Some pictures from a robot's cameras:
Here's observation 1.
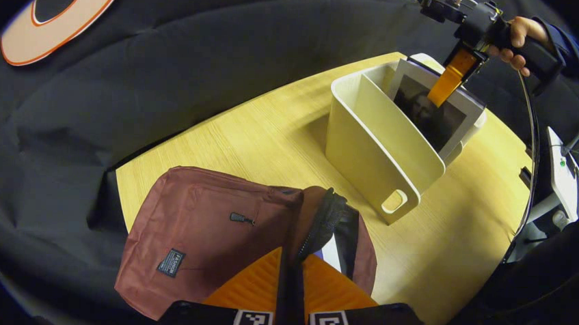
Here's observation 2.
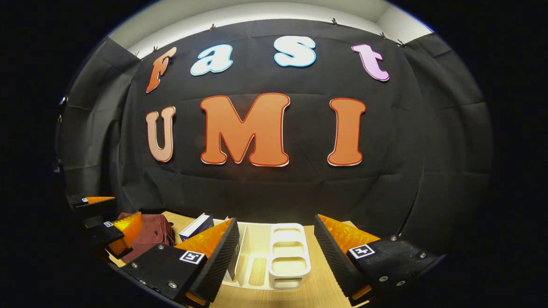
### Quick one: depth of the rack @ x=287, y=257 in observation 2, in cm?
about 28.6 centimetres

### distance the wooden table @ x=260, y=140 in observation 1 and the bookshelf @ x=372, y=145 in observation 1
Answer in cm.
about 27.4 centimetres

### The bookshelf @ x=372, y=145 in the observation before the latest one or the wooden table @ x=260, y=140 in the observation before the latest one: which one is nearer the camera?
the bookshelf

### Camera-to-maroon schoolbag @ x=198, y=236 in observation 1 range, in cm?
about 28.6 centimetres

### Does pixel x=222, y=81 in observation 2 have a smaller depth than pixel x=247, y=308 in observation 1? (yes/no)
no

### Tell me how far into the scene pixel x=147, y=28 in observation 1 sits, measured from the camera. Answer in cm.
about 21.7 centimetres

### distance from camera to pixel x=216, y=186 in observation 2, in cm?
about 60.6 centimetres

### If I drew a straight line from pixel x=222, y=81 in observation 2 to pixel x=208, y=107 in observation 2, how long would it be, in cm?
about 13.8 centimetres

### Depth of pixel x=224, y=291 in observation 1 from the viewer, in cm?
about 8.5 centimetres

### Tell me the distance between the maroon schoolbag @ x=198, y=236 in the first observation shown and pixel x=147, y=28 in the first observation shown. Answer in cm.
about 37.4 centimetres

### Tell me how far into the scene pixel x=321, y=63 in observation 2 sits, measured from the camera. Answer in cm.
about 48.2 centimetres

